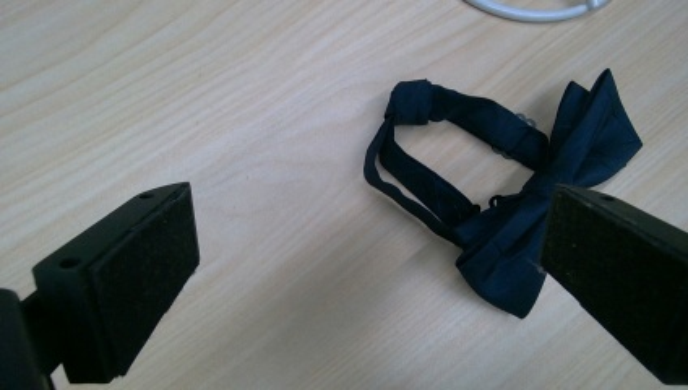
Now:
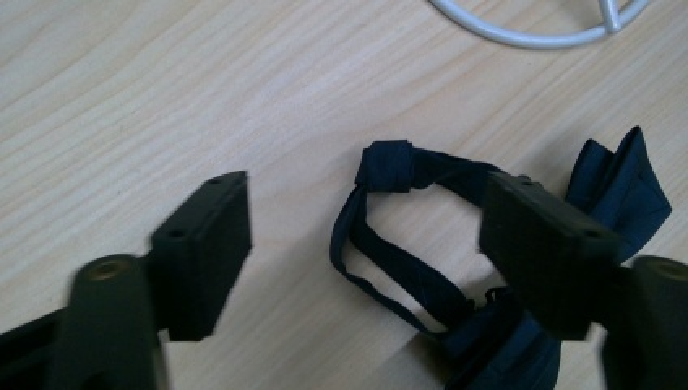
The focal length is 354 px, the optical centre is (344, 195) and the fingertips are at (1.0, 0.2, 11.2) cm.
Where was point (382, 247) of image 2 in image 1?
[407, 164]
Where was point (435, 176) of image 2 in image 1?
[449, 109]
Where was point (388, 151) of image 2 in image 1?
[411, 89]
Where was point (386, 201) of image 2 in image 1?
[409, 134]
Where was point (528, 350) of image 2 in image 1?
[524, 235]
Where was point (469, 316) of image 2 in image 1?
[476, 214]
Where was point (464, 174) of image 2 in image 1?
[471, 109]
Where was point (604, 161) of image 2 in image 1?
[582, 98]
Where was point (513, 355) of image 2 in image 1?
[511, 238]
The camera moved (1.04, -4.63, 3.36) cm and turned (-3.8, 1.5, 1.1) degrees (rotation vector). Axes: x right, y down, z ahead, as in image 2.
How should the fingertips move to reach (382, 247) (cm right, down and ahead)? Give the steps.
Same point in image 1: (407, 164)
Lens distortion: small
With the camera's turn undone = (407, 164) rotated by (3.8, -1.5, -1.1) degrees = (397, 139)
Parallax in y = 139 − 247 = -108 px
Pixels from centre = 139 − 195 = -56 px
Depth = (focal length × move down − pixels from centre × move ahead) ÷ parallax = (354 × (-4.63) − (-56) × 3.36) ÷ (-108) = (-1639.02 − (-188.16)) ÷ (-108) = -1450.86 ÷ (-108) = 13.4 cm
Right of the camera = (x − centre x) × depth ÷ focal length = (382 − 344) × 13.4 ÷ 354 = 1.4 cm
Down from the camera = (y − centre y) × depth ÷ focal length = (247 − 195) × 13.4 ÷ 354 = 2.0 cm
From the fingertips = (right, down, depth) − fingertips = (1.4, 2.0, 13.4) − (1.0, 0.2, 11.2) = (0.4, 1.8, 2.2) cm
Between the fingers? no
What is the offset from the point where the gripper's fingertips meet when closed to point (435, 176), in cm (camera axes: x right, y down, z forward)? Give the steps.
Same point in image 1: (449, 109)
Lens distortion: small
With the camera's turn undone = (449, 109) rotated by (3.8, -1.5, -1.1) degrees = (439, 82)
Parallax in y = 82 − 176 = -94 px
Pixels from centre = 82 − 195 = -113 px
Depth = (focal length × move down − pixels from centre × move ahead) ÷ parallax = (354 × (-4.63) − (-113) × 3.36) ÷ (-94) = (-1639.02 − (-379.68)) ÷ (-94) = -1259.34 ÷ (-94) = 13.4 cm
Right of the camera = (x − centre x) × depth ÷ focal length = (435 − 344) × 13.4 ÷ 354 = 3.4 cm
Down from the camera = (y − centre y) × depth ÷ focal length = (176 − 195) × 13.4 ÷ 354 = -0.7 cm
From the fingertips = (right, down, depth) − fingertips = (3.4, -0.7, 13.4) − (1.0, 0.2, 11.2) = (2.4, -0.9, 2.2) cm
Between the fingers? no
